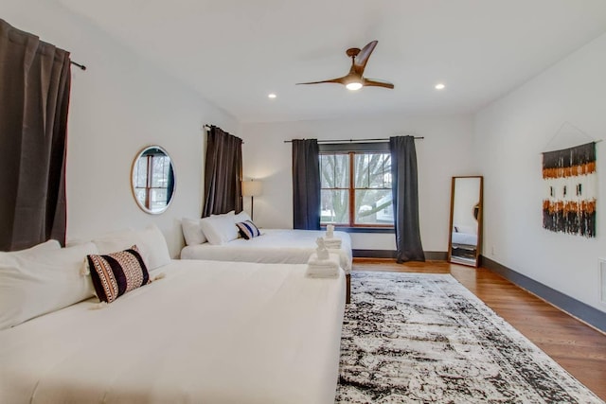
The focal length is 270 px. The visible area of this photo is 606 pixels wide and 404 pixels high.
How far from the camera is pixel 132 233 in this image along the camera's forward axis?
7.64ft

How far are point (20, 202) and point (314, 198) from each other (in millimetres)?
3985

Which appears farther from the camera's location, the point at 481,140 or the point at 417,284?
the point at 481,140

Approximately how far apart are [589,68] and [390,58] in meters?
1.81

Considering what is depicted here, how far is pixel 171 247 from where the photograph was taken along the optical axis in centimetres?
333

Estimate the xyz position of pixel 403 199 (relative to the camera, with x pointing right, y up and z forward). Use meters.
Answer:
(1.81, 0.05, 4.89)

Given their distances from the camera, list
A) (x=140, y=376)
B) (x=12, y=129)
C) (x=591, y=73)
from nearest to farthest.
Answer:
(x=140, y=376) → (x=12, y=129) → (x=591, y=73)

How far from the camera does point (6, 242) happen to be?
5.46ft

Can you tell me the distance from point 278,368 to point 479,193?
4.78m

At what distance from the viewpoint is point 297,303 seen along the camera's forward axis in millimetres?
1628

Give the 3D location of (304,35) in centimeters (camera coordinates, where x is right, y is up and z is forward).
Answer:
(1, 148, 242)

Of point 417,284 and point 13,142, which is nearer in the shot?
point 13,142

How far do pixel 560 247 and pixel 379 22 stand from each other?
2986 millimetres

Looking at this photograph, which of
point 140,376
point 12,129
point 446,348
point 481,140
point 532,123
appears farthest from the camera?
point 481,140

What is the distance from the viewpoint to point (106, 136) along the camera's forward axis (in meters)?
2.42

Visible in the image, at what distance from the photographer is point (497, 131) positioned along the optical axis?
4.13 metres

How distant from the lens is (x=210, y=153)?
13.5 feet

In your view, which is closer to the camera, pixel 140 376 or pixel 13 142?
pixel 140 376

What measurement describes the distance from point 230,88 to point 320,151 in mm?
2145

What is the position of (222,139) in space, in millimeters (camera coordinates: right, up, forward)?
(-1292, 998, 4355)

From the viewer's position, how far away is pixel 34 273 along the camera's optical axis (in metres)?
1.48

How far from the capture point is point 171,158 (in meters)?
3.33

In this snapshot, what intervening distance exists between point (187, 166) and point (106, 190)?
1.36 m
